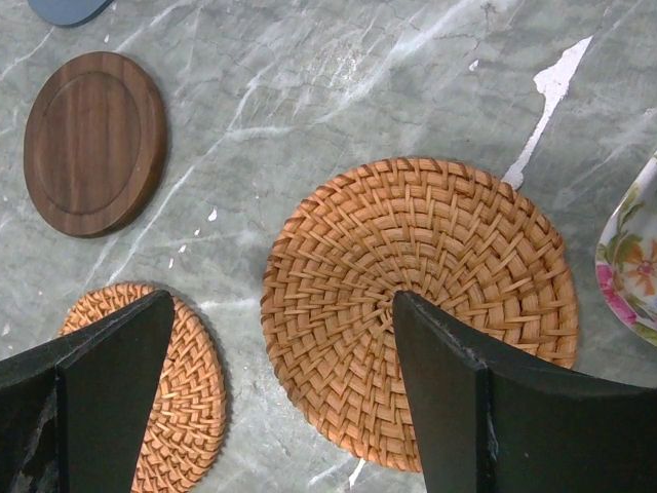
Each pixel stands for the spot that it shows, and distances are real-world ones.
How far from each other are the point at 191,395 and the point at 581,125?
17.3 centimetres

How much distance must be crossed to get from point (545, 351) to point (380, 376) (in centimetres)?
5.4

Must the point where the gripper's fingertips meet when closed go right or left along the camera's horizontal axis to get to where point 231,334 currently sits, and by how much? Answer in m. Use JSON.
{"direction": "left", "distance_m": 0.025}

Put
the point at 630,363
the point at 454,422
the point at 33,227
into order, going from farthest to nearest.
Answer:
the point at 33,227 > the point at 630,363 > the point at 454,422

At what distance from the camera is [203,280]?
0.189 meters

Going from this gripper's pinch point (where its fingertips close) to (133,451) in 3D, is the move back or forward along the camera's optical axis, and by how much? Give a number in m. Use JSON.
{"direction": "back", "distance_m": 0.036}

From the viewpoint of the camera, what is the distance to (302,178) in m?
0.175

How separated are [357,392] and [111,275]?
129mm

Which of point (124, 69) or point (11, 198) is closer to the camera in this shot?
point (124, 69)

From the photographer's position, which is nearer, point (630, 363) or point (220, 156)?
point (630, 363)

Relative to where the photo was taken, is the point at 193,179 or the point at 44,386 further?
the point at 193,179

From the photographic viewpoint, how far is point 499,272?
14.6cm

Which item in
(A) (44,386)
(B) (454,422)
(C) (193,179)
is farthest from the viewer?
(C) (193,179)

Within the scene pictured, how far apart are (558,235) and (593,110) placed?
4.1cm

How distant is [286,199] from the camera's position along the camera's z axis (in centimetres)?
17.7

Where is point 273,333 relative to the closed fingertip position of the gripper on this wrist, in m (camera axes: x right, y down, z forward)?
(-0.006, 0.015, 0.021)

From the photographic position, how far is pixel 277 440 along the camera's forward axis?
0.573 ft

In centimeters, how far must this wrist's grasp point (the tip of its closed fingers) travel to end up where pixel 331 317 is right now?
2.4

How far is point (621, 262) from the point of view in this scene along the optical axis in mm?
135

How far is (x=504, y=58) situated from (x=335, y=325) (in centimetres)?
10.9

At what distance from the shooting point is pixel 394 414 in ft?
0.515

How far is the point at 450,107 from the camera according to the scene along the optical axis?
15.8cm

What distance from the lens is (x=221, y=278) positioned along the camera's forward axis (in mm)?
186

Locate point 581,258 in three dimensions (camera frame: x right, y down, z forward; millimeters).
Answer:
(79, 4, 143)

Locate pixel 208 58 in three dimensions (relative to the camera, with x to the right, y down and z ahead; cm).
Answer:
(-5.3, -8.3, 19.2)

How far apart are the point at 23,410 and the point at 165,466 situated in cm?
13.8

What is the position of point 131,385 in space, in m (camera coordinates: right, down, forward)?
(-0.051, 0.036, 0.111)
